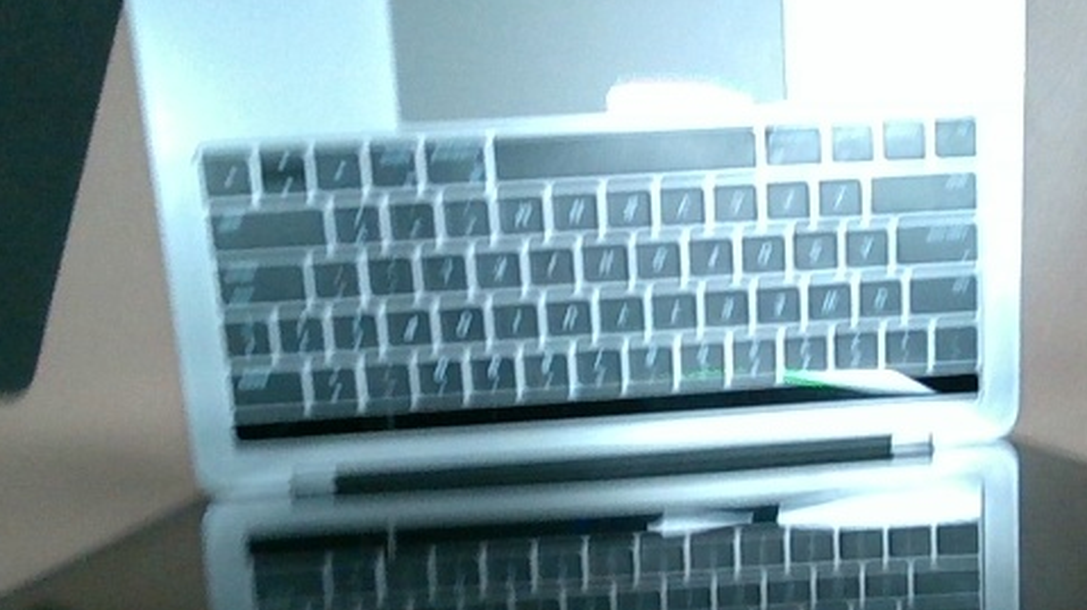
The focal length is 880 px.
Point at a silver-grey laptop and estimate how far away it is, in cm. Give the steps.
Position in the image: (597, 162)
Opposite edges: (153, 173), (1020, 164)
Apparent size = √((1020 − 153)² + (173 − 164)²) = 867 px
True size ≈ 30.2 cm
Depth = focal length × true size ÷ apparent size = 880 × 30.2 ÷ 867 = 30.7 cm
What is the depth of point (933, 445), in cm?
32.8
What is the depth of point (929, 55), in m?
0.305
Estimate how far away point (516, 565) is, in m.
0.239
